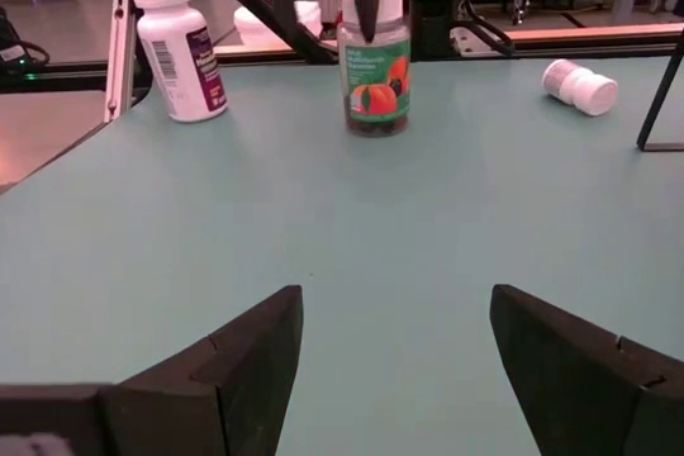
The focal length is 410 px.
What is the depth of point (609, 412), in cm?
6.3
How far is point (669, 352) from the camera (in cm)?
19.2
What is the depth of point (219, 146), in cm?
38.8
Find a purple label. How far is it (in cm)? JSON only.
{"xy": [198, 39], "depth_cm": 40.0}
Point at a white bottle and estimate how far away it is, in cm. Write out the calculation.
Pixel: (172, 31)
Edge pixels: (151, 65), (211, 48)
Apparent span = √((211 - 151)² + (65 - 48)²) = 62 px
Real span ≈ 6.2 cm
Depth = focal length × real span / apparent span = 410 × 6.2 / 62 = 41.0 cm
